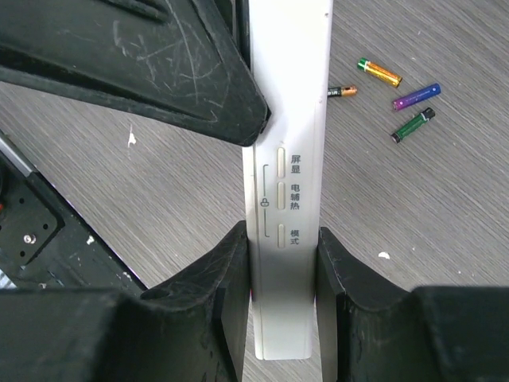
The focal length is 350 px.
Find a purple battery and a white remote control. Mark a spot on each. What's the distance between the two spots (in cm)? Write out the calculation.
Purple battery: pixel (423, 95), depth ≈ 30.9 cm
White remote control: pixel (289, 31), depth ≈ 8.8 cm
Gap in the image plane ≈ 12.8 cm
Depth gap = 30.9 - 8.8 = 22.1 cm
Distance = sqrt(gap in the image plane^2 + depth gap^2) = sqrt(12.8^2 + 22.1^2) = 25.5 cm
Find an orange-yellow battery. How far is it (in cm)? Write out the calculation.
Pixel: (371, 68)
Opposite edges: (359, 62), (399, 82)
Apparent size = sqrt((399 - 359)^2 + (82 - 62)^2) = 45 px
Physical size ≈ 4.2 cm
Depth = focal length * physical size / apparent size = 350 * 4.2 / 45 = 32.7 cm
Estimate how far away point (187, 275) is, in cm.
8.7
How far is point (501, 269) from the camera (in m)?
0.304
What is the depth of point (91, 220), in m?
0.363
